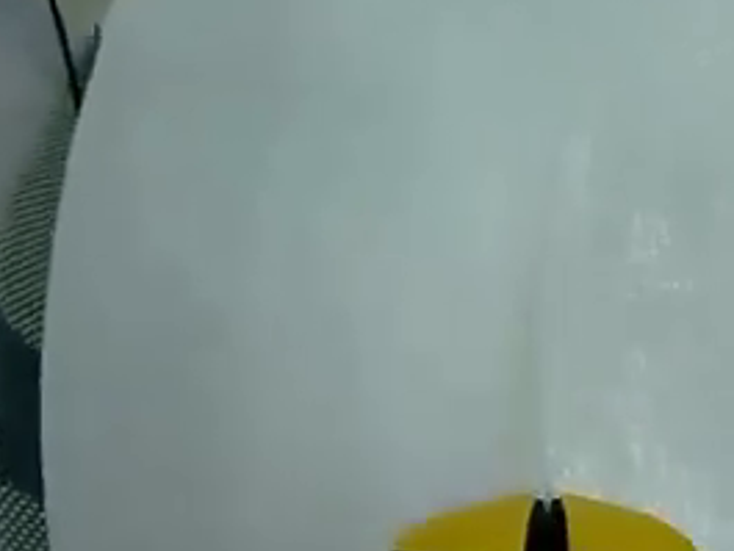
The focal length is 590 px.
In terms of distance to the camera, which is greater: the point at 372,261 or the point at 566,380?

the point at 372,261

what is distance between the point at 181,380 and the point at 308,269
Report lengths in centimetres.

5.8cm

Which is nearest the camera out of the point at 139,383 and the point at 630,117?

the point at 139,383

Compute the depth of the point at 308,269 in camera coordinates. Report lengths in centimetres.

20.1cm

Estimate the camera's range to the point at 186,117. Report lengths in centimetres.

25.9cm

Let me know the depth of the point at 181,380. Report lengths in centimetres.

18.3cm

I'd like to know the distance between the point at 630,117 and the point at 186,117. Report lengths in centimetres.

20.1cm

distance the point at 566,380 and the point at 139,383
Report lengths in centimetres.

13.7cm

